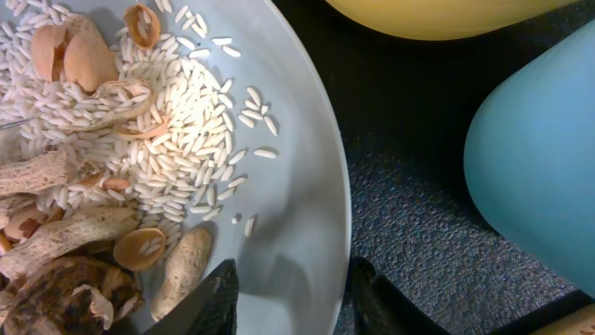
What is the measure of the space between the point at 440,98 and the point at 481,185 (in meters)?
0.033

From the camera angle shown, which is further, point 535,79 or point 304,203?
point 304,203

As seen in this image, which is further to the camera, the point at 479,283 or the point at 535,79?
the point at 479,283

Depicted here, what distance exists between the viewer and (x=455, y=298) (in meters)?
0.097

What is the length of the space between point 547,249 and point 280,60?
0.266ft

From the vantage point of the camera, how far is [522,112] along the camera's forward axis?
0.061 meters

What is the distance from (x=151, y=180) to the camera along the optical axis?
0.097 m

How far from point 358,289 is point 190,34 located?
9.7 cm

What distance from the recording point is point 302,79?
3.51 inches

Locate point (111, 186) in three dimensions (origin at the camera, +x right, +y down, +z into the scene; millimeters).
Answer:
(-60, 6, 95)

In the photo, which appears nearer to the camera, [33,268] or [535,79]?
[535,79]

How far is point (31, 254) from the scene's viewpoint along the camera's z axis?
9.1 centimetres

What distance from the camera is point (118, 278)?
0.312ft

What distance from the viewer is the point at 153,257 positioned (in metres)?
0.098

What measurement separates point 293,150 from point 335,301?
0.152 ft

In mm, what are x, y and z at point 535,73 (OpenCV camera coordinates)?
(49, -20, 62)

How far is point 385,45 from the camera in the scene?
100mm

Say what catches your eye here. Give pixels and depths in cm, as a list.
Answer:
- blue cup [539, 167]: 5.4 cm
- grey-green plate [302, 158]: 9.4 cm
